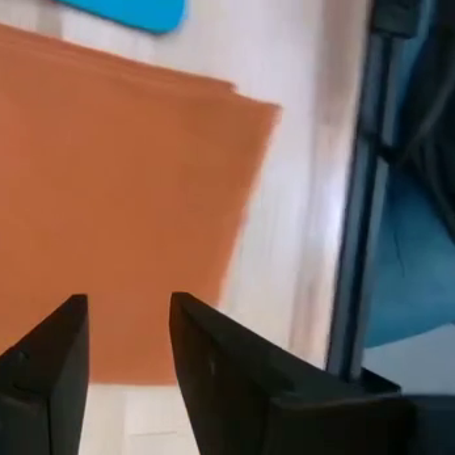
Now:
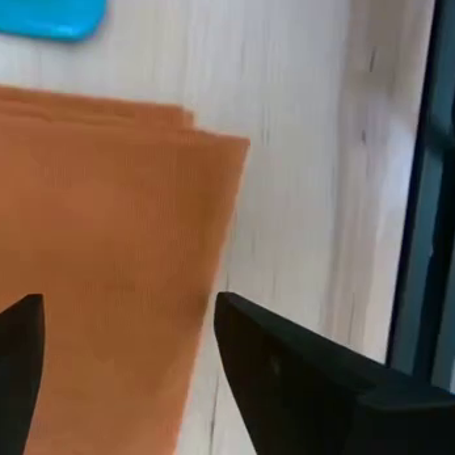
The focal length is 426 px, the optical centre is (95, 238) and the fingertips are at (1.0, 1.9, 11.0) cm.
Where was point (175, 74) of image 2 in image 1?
[224, 61]
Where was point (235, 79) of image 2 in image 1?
[260, 70]
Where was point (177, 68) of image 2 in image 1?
[225, 59]
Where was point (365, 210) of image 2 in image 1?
[327, 165]
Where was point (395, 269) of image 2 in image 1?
[341, 218]
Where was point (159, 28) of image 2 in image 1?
[214, 32]
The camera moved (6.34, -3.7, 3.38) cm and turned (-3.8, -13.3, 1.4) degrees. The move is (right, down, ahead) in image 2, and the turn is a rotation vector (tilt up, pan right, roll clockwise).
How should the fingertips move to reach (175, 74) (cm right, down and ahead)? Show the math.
Match in image 1: (224, 61)
Lens distortion: small
With the camera's turn undone = (224, 61) rotated by (3.8, 13.3, -1.4) degrees = (343, 0)
Shift in x = 343 - 175 = 168 px
Pixels from centre = 343 - 95 = 248 px
Depth = (focal length * move right - pixels from centre * move ahead) / shift = (426 * 6.34 - 248 * 3.38) / 168 = (2700.84 - 838.24) / 168 = 1862.6 / 168 = 11.1 cm
Right of the camera = (x - centre x) * depth / focal length = (175 - 95) * 11.1 / 426 = 2.1 cm
Down from the camera = (y - centre y) * depth / focal length = (74 - 238) * 11.1 / 426 = -4.3 cm
From the fingertips = (right, down, depth) - fingertips = (2.1, -4.3, 11.1) - (1.0, 1.9, 11.0) = (1.1, -6.2, 0.1) cm
Is that point where the fingertips would close? no
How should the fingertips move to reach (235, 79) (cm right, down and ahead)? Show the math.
Match in image 1: (260, 70)
Lens distortion: small
With the camera's turn undone = (260, 70) rotated by (3.8, 13.3, -1.4) degrees = (390, 5)
Shift in x = 390 - 235 = 155 px
Pixels from centre = 390 - 95 = 295 px
Depth = (focal length * move right - pixels from centre * move ahead) / shift = (426 * 6.34 - 295 * 3.38) / 155 = (2700.84 - 997.1) / 155 = 1703.74 / 155 = 11.0 cm
Right of the camera = (x - centre x) * depth / focal length = (235 - 95) * 11.0 / 426 = 3.6 cm
Down from the camera = (y - centre y) * depth / focal length = (79 - 238) * 11.0 / 426 = -4.1 cm
From the fingertips = (right, down, depth) - fingertips = (3.6, -4.1, 11.0) - (1.0, 1.9, 11.0) = (2.6, -6.0, 0.0) cm
Is that point where the fingertips would close? no
